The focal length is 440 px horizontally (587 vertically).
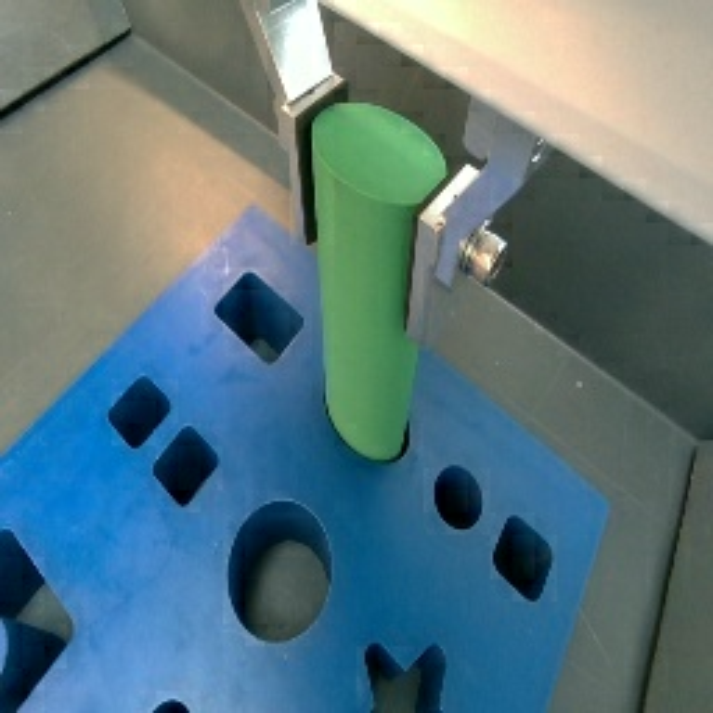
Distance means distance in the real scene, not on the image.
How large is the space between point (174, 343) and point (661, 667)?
271mm

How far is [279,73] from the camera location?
0.119m

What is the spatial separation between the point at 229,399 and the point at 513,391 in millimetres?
182

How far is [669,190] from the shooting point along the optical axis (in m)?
0.065

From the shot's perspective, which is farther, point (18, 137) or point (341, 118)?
point (18, 137)

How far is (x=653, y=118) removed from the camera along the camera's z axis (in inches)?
2.52

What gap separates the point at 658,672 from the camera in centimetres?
21.1

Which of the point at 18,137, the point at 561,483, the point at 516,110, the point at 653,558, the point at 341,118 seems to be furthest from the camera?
the point at 18,137

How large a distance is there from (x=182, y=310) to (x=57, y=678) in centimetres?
13.2

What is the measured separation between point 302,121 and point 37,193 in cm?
30.7

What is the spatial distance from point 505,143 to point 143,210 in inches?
12.03

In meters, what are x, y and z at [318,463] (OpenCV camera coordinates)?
(-0.014, 0.038, 0.203)

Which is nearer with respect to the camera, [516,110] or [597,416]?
[516,110]

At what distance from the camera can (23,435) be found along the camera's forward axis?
0.648ft

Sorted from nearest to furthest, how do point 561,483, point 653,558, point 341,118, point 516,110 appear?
point 516,110, point 341,118, point 561,483, point 653,558

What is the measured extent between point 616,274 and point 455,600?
0.188m

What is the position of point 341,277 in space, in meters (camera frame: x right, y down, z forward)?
(-0.002, -0.018, 0.132)

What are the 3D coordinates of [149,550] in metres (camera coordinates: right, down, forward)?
(-0.084, 0.061, 0.181)

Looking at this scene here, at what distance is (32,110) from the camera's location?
1.203 ft

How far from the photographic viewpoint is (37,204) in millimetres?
323

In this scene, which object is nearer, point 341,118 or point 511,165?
point 511,165

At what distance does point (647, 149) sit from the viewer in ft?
0.214

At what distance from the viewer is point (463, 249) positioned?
110 millimetres
